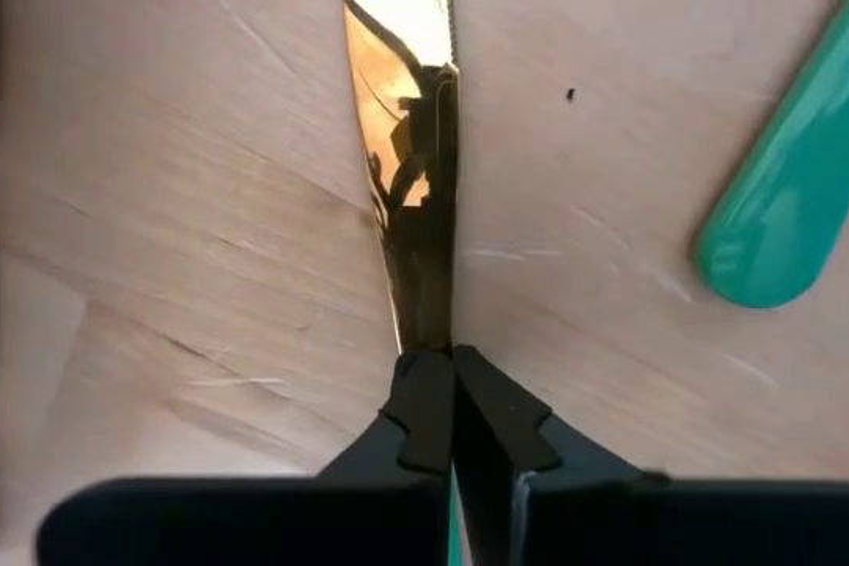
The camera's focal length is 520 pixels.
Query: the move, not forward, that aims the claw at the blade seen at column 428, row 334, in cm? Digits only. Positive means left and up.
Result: (+0.6, +0.8)
